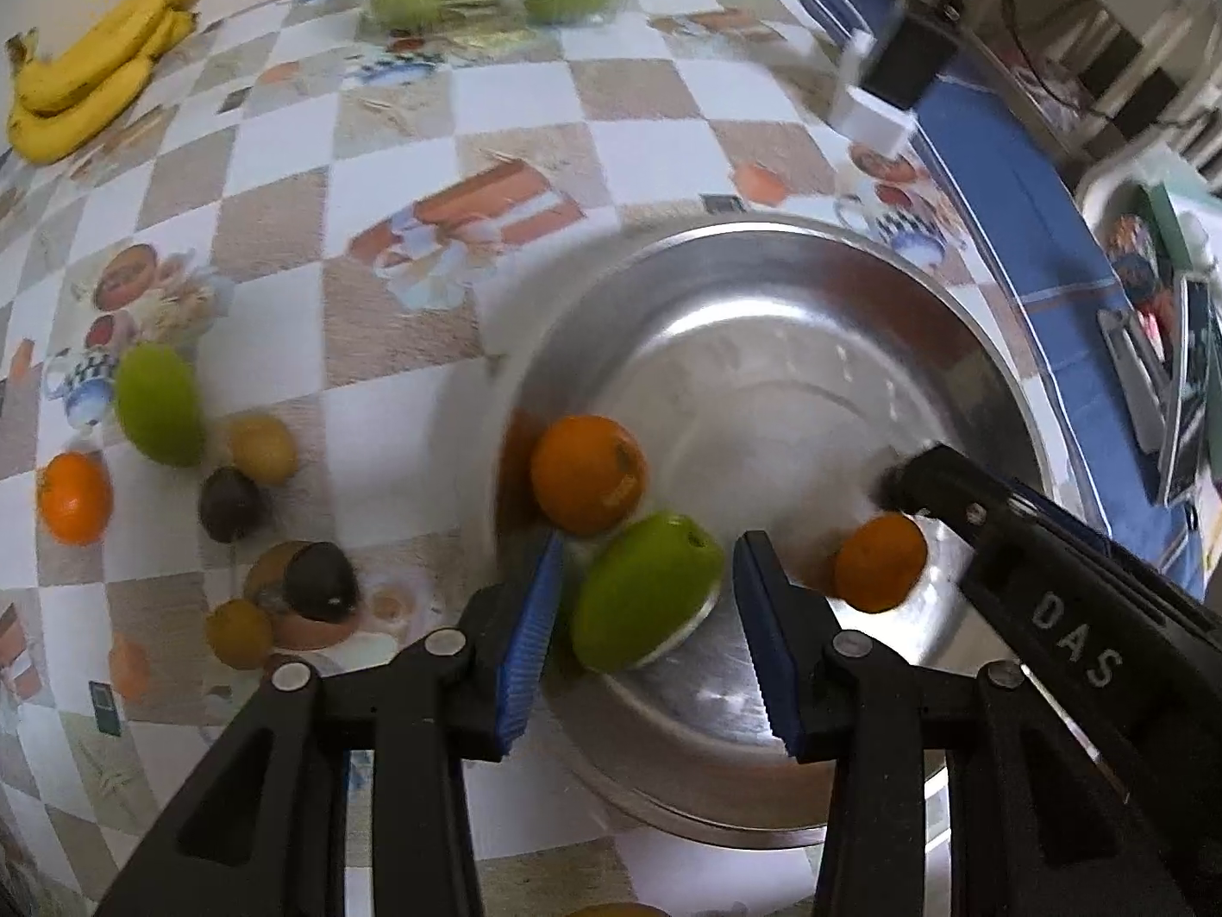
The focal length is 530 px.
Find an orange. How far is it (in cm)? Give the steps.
Position in the image: (587, 467)
Edges: (548, 427), (624, 517)
Size in the image = sqrt((624 - 548)^2 + (517 - 427)^2) = 118 px
True size ≈ 3.5 cm
Distance = focal length * true size / size in the image = 530 * 3.5 / 118 = 15.7 cm
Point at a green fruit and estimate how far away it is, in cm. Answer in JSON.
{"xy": [649, 587], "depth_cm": 14.5}
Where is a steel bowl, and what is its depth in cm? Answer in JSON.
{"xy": [773, 361], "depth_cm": 21.1}
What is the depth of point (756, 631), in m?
0.089
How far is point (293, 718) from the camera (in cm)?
5.3
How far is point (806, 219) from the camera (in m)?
0.202
